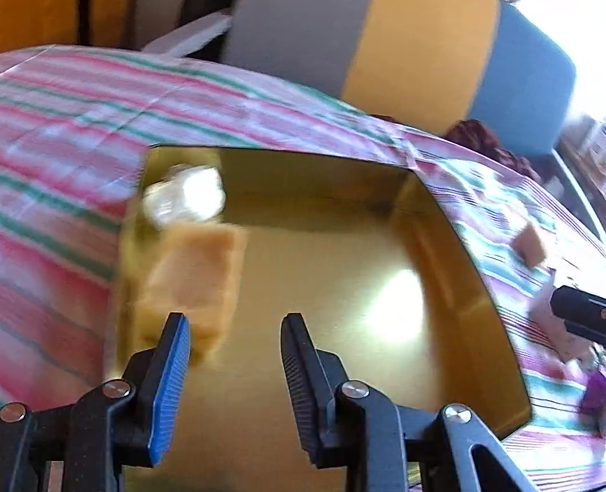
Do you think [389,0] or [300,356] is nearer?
[300,356]

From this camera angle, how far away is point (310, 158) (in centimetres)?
32.0

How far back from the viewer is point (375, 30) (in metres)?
0.828

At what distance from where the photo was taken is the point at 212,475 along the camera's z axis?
172 millimetres

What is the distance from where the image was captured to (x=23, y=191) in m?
0.253

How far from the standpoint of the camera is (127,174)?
0.308 m

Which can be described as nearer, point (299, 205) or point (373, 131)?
point (299, 205)

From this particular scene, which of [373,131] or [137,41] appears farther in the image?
[137,41]

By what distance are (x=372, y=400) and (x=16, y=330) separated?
0.769 feet

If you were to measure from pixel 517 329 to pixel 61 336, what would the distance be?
1.388ft

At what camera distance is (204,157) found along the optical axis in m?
0.289

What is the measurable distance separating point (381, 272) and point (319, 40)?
0.805 meters

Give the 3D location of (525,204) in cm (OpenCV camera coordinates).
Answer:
(39.8, -6.5, 52.8)

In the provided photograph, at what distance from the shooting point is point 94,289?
0.221 metres

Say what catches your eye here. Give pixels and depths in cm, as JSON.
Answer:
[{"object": "tan sponge-like block", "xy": [194, 281], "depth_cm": 20.4}, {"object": "white crumpled ball", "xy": [185, 196], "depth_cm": 26.3}, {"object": "gold tray", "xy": [357, 288], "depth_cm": 29.6}]

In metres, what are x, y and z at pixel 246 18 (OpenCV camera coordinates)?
(-0.135, -0.653, 0.848)

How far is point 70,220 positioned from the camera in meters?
0.253

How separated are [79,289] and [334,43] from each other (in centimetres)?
91.5
